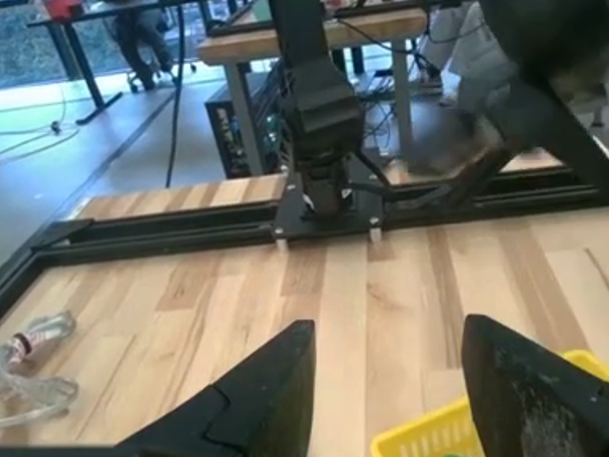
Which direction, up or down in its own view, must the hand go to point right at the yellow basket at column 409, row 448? down
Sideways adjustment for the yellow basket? right 2.6 cm
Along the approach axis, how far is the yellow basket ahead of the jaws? roughly 14.9 cm
